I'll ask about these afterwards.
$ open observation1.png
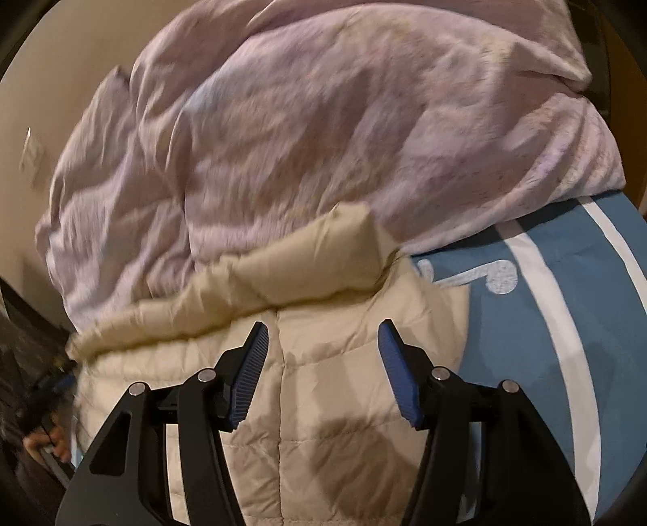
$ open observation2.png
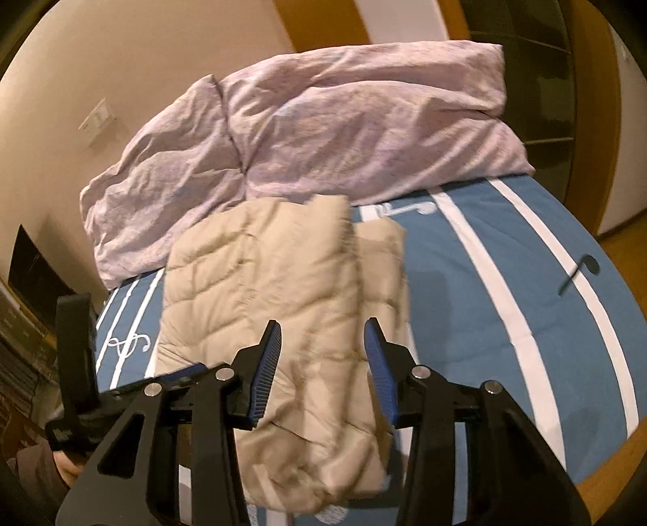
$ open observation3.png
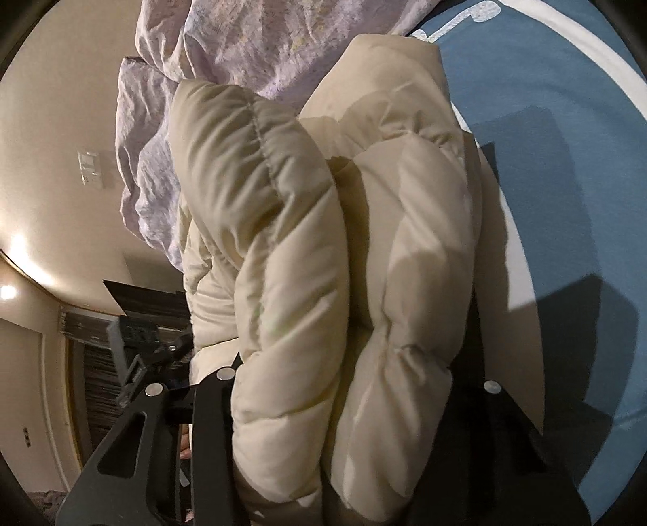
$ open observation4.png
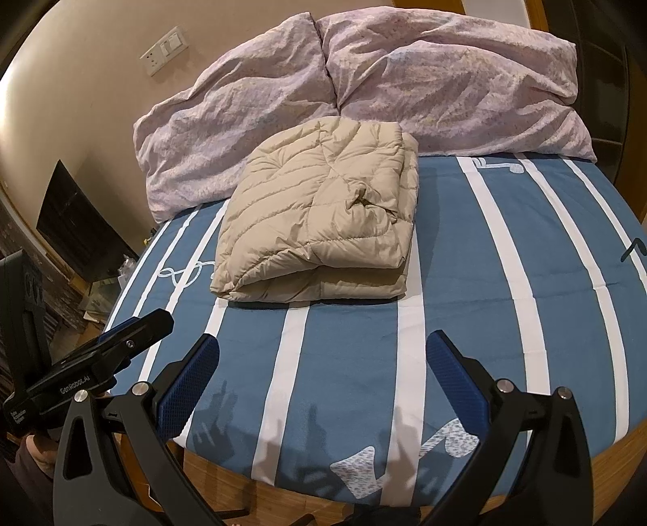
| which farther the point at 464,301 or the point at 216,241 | The point at 216,241 |
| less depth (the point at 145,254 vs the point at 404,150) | The point at 404,150 |
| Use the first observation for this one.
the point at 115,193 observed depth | 241 millimetres |
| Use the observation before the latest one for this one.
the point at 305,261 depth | 58 millimetres |
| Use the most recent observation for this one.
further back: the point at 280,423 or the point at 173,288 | The point at 173,288 |
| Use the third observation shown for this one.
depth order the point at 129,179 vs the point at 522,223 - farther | The point at 129,179 |
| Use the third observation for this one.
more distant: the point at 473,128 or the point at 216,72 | The point at 216,72 |
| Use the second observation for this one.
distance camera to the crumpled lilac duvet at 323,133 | 367 millimetres |
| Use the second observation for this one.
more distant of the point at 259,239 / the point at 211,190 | The point at 211,190 |
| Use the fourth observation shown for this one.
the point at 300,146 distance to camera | 356 millimetres |
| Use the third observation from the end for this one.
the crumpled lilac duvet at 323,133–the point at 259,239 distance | 243 millimetres |
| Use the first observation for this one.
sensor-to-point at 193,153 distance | 188 millimetres |
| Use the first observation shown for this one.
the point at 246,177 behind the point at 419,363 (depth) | 113 millimetres |
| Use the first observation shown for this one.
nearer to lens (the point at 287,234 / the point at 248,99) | The point at 248,99 |
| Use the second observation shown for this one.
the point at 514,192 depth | 338 millimetres |
